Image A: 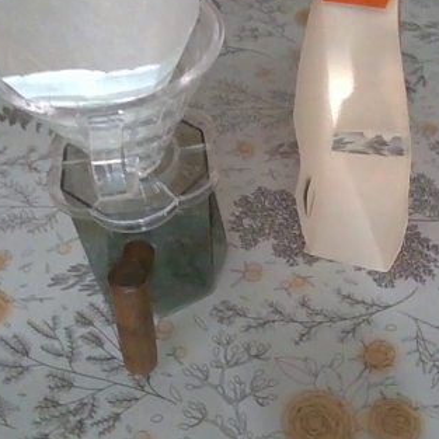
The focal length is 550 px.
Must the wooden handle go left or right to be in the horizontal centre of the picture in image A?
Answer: right
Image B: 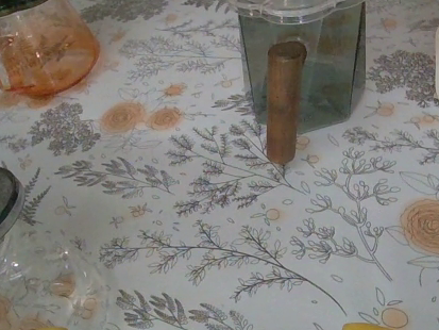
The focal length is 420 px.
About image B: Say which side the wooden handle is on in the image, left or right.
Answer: right
